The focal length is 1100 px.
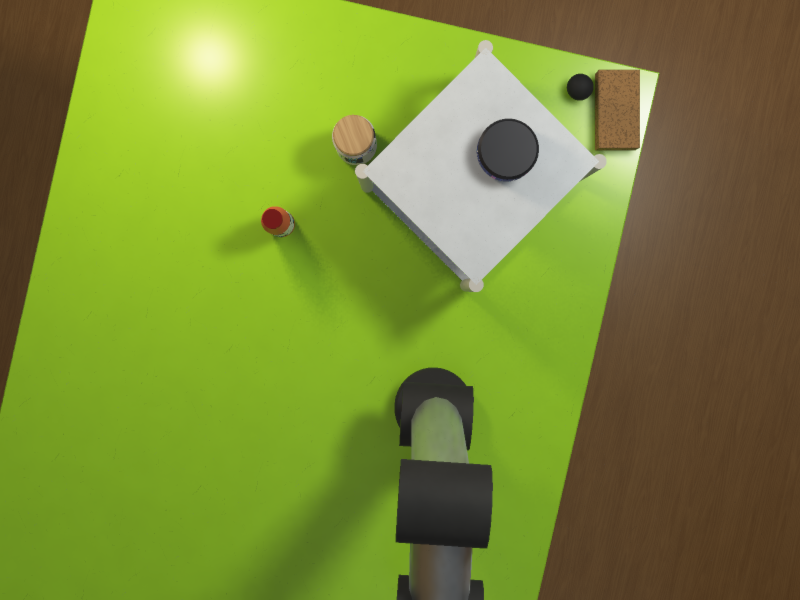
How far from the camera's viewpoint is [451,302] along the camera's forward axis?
1793 mm

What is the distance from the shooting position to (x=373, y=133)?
167.8cm

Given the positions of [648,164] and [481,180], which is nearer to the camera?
[481,180]

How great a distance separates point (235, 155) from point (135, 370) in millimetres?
387

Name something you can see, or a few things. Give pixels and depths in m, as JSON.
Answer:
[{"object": "bottle", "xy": [277, 221], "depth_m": 1.659}, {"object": "can", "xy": [507, 149], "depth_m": 1.524}]

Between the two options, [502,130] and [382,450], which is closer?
[502,130]

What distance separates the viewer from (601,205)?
179.2cm

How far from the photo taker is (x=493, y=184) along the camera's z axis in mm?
1559

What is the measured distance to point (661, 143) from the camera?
8.342 ft

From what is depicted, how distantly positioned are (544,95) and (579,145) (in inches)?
10.17

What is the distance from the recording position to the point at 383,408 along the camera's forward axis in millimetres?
1795

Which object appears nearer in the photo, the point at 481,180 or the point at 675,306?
the point at 481,180

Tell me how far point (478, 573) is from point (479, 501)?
2.016 feet

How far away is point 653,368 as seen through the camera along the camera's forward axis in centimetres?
254.8

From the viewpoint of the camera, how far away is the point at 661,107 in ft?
8.34

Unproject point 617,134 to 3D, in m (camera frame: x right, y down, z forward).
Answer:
(0.347, -0.264, 1.756)

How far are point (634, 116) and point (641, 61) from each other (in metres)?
0.85

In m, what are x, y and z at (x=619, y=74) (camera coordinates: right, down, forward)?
(0.350, -0.360, 1.755)
